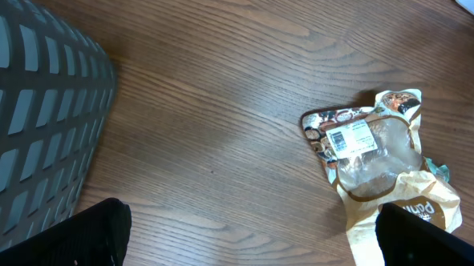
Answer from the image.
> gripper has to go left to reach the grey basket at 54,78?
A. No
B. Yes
B
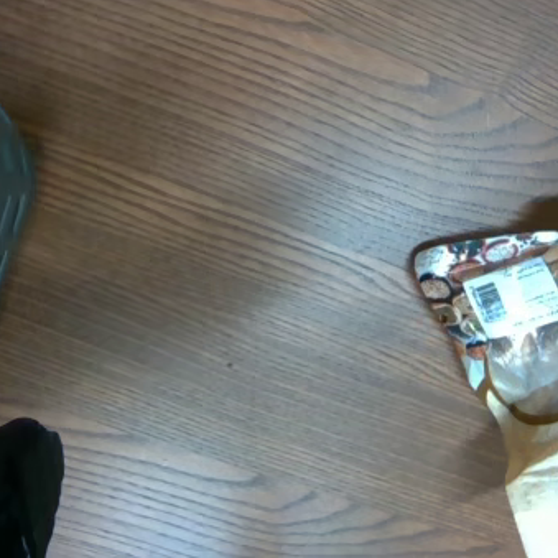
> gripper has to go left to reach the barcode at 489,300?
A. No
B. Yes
A
